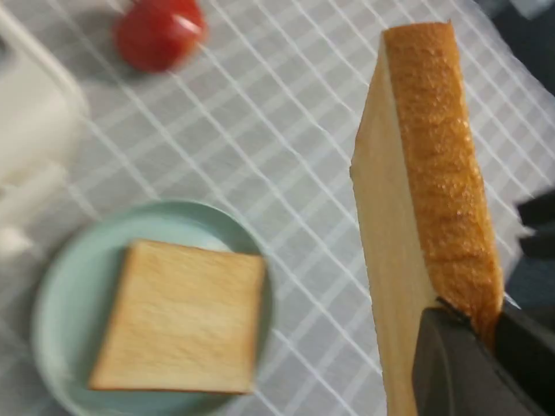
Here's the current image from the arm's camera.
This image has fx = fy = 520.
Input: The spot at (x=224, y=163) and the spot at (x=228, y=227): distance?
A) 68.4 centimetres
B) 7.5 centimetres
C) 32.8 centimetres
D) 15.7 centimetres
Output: B
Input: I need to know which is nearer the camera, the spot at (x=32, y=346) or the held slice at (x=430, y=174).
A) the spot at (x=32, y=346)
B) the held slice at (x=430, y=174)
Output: B
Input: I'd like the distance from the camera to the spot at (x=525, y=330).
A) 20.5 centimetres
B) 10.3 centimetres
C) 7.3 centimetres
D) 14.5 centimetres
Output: B
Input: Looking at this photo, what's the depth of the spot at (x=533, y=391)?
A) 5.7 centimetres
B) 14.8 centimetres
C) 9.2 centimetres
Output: C
